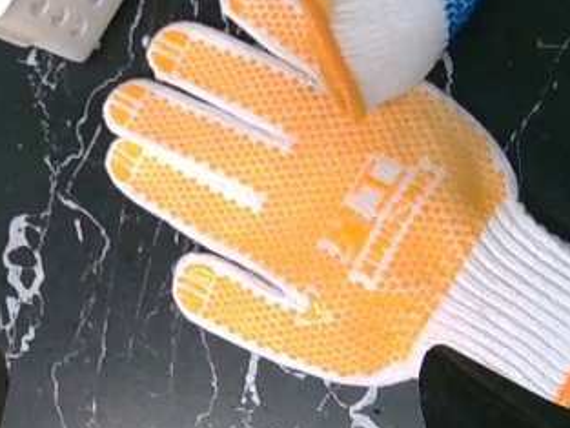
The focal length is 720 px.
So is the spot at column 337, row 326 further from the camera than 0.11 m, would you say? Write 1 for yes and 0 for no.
1
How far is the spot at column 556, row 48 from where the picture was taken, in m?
0.285 m
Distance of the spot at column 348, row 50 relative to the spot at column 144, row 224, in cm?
12.3 cm
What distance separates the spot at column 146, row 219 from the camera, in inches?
13.0 in
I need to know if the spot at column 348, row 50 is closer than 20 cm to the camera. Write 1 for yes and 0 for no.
0
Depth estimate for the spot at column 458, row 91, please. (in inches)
11.6 in
